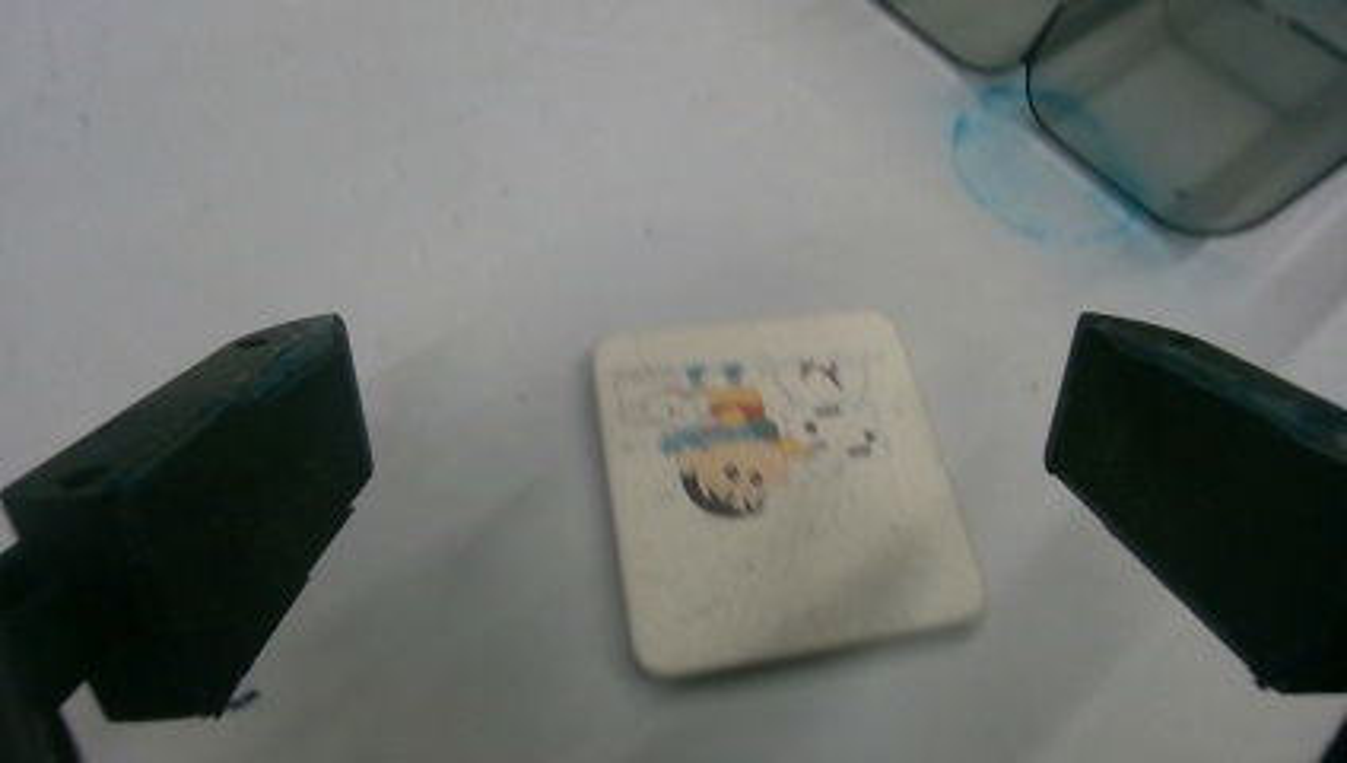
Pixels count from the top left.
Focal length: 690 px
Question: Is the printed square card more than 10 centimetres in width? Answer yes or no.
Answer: No.

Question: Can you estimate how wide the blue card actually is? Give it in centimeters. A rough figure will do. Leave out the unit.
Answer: Can't see any blue card.

